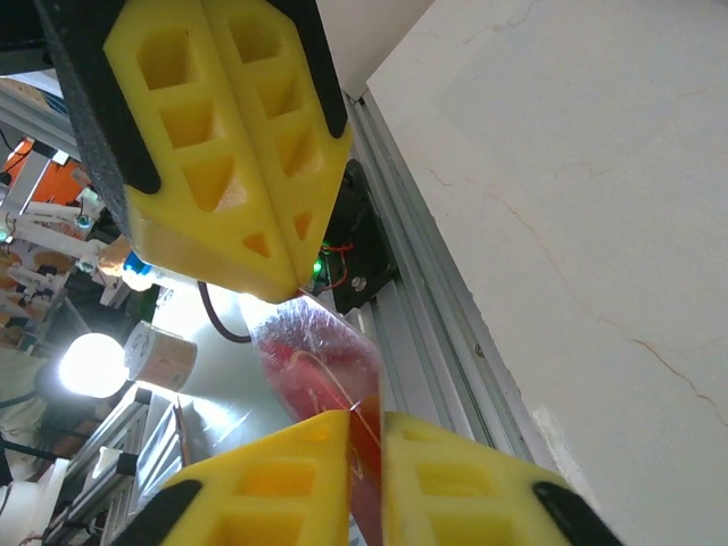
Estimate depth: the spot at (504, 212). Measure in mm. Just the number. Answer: 309
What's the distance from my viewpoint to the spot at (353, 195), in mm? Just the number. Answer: 431
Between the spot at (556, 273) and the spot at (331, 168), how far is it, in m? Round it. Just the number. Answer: 0.20
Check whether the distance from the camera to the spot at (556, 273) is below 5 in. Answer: no
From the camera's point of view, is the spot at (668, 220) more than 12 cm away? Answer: yes
